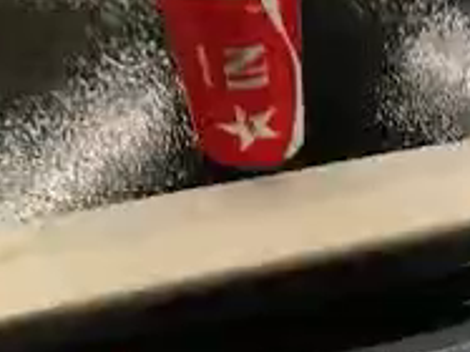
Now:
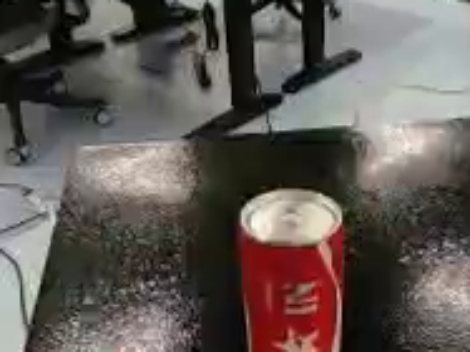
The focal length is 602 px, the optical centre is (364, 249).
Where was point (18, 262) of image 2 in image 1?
out of view
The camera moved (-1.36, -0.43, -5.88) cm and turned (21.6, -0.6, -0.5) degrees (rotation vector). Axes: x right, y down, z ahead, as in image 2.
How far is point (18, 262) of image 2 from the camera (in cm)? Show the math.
Match in image 1: out of view, so can't triangulate
Depth: about 161.9 cm
